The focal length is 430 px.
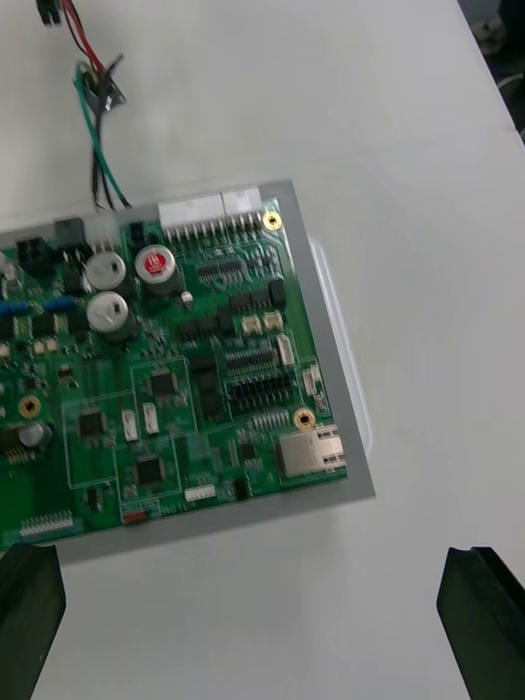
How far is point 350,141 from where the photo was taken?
394mm

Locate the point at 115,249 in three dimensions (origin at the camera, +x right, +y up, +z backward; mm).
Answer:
(-68, 49, -208)

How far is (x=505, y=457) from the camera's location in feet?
1.023

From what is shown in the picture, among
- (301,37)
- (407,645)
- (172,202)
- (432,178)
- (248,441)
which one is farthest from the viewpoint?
(301,37)

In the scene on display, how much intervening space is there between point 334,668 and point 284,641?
37mm

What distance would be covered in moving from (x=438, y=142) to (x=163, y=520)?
1.297 ft

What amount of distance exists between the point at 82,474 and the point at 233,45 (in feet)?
1.456

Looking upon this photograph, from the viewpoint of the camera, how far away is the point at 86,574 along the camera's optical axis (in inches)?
11.94

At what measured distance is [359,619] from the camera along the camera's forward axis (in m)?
0.293

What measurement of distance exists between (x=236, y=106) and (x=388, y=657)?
47.0cm

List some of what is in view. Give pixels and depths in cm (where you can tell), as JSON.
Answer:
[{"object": "board", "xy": [186, 360], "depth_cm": 19.9}, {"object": "harness wires", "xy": [98, 120]}]

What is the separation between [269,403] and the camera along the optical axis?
19.3 centimetres

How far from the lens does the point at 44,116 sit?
0.409 meters

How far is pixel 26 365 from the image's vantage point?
0.655 ft

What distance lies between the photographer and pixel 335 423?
0.623ft

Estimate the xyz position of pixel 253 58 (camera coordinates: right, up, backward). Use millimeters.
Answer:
(-3, 294, -427)

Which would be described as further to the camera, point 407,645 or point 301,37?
point 301,37

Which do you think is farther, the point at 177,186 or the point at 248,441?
the point at 177,186
